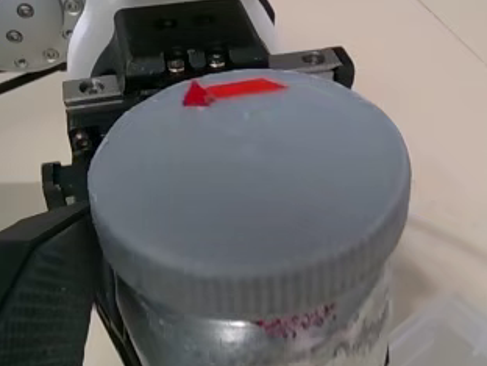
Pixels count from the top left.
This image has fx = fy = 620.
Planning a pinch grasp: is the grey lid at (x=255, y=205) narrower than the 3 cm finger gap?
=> nope
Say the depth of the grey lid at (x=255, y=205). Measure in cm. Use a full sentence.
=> Measured from the camera, the grey lid at (x=255, y=205) is 8.5 cm away.
